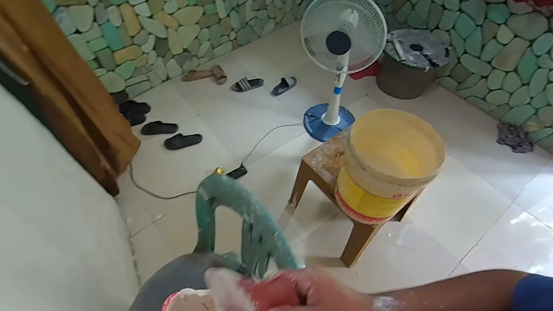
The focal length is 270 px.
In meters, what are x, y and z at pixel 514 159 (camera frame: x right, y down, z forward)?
(1.750, 0.031, 2.022)

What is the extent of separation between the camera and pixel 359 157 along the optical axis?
0.883m

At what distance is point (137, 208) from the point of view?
167.2cm

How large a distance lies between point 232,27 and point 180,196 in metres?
1.531

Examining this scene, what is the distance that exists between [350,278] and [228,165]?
102.0 cm

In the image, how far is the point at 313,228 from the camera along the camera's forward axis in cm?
160.6

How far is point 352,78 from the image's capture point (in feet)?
7.861

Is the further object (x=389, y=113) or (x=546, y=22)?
(x=546, y=22)

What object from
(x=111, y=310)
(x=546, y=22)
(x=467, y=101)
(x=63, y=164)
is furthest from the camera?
(x=467, y=101)

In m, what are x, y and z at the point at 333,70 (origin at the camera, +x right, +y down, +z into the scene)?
(0.346, -0.513, 1.659)

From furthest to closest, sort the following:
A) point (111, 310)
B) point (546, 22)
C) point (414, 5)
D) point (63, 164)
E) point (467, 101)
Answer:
point (467, 101)
point (414, 5)
point (546, 22)
point (63, 164)
point (111, 310)

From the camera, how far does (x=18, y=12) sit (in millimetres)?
1053

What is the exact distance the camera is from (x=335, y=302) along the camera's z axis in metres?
0.313

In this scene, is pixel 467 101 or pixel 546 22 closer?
pixel 546 22

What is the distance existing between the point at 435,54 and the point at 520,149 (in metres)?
0.956

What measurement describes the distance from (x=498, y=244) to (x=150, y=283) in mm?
1867

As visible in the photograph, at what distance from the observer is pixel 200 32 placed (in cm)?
220.8

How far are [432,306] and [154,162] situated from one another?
184.4 centimetres

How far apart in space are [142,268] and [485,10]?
8.681 feet

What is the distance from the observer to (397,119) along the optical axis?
103.0 centimetres

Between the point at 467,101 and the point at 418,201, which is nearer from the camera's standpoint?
the point at 418,201

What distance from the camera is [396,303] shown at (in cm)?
31.8

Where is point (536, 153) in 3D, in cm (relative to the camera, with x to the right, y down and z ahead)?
(193.6, -1.4, 205.0)
